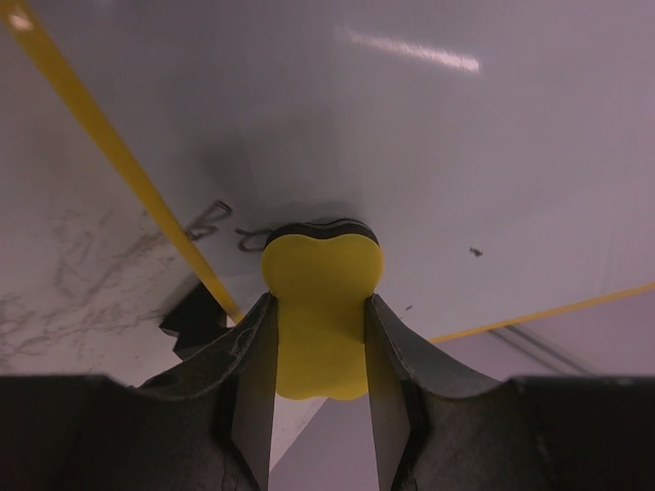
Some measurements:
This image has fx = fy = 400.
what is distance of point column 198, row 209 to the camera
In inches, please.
Around 5 inches.
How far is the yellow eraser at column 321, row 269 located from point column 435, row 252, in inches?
Around 2 inches.
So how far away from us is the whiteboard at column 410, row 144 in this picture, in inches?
Around 5 inches.
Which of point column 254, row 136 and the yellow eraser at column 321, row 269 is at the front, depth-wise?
Point column 254, row 136.
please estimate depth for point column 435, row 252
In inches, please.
Around 6 inches.
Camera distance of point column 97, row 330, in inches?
Around 6 inches.
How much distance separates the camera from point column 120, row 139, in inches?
Around 4 inches.
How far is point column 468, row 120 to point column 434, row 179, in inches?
Around 1 inch.
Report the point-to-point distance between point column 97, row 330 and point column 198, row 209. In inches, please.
Around 3 inches.
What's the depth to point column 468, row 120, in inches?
Around 5 inches.
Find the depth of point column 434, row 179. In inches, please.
Around 5 inches.
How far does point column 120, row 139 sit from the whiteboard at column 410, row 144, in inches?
Around 3 inches.
